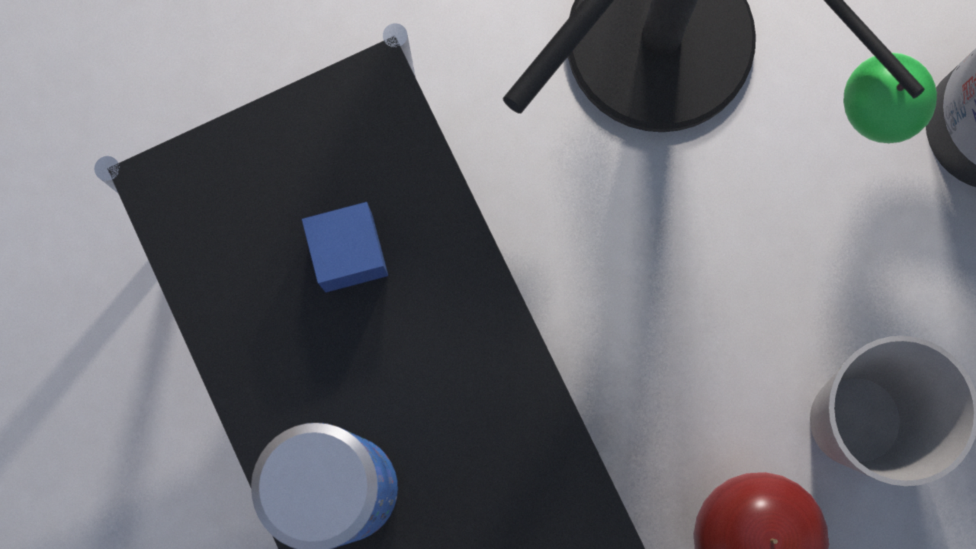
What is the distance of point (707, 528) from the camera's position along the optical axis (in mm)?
875

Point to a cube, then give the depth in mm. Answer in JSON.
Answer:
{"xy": [345, 247], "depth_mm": 729}

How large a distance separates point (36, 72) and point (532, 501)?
18.50 inches

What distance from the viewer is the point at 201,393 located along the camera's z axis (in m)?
0.94

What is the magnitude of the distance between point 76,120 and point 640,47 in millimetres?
375

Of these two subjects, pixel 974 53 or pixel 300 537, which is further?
pixel 974 53

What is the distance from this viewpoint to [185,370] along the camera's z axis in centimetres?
94.6

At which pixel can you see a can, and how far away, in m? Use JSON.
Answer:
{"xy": [322, 487], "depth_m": 0.611}

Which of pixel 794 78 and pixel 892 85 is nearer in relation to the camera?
pixel 892 85

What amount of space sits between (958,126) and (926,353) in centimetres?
15.5

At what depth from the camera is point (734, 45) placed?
962 millimetres

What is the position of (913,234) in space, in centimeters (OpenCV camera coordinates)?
(27.7, -2.6, 95.7)

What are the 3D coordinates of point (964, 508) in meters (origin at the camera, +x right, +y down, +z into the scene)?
(0.302, 0.148, 0.930)

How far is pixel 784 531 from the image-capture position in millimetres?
856

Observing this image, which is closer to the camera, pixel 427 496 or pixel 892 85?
pixel 892 85

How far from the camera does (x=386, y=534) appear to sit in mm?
740

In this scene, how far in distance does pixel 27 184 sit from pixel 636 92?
0.40 metres

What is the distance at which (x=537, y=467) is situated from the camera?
0.74 metres

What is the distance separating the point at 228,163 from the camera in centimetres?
77.0
